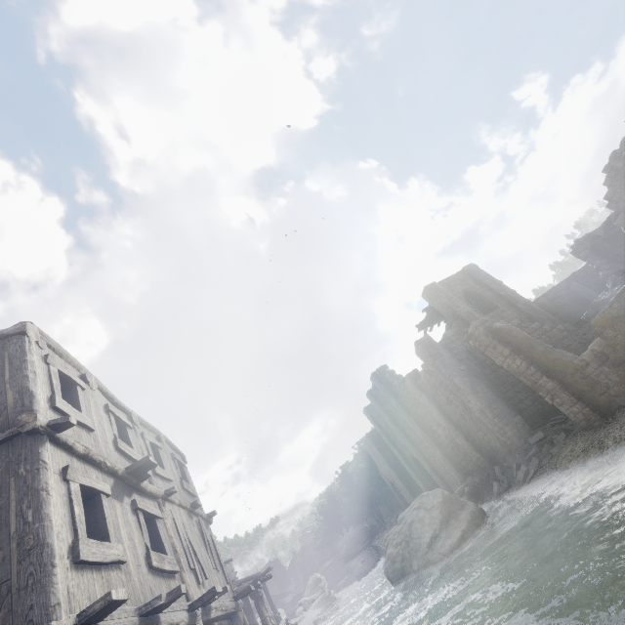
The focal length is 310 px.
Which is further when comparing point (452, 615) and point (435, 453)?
point (435, 453)

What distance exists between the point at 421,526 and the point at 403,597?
4051 mm

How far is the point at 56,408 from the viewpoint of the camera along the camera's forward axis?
5793 millimetres

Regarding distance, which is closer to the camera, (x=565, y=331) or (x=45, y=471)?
(x=45, y=471)

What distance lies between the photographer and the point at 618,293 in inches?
481

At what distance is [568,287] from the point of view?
89.2ft

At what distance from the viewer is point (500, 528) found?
52.6 feet

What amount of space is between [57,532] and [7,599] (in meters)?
0.67

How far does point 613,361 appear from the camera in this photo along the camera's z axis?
13.4 metres

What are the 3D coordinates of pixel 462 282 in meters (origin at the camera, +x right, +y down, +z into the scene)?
(13.45, -2.67, 28.05)

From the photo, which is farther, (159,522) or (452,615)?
(452,615)

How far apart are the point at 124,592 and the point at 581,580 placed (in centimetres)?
1080

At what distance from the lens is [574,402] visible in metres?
15.3

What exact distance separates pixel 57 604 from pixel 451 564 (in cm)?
1796

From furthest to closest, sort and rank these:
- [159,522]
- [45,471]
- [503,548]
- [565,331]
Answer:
[565,331]
[503,548]
[159,522]
[45,471]

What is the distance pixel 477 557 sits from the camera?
15.4 m

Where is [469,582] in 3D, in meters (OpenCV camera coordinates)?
(6.77, 11.66, 13.50)

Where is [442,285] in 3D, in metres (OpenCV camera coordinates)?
(11.66, -2.40, 27.94)

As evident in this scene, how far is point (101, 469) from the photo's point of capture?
6254 mm

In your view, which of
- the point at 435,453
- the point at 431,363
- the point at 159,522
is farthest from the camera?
the point at 435,453

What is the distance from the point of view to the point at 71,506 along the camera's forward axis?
186 inches

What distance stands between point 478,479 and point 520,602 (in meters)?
15.3

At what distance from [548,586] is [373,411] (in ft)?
99.8
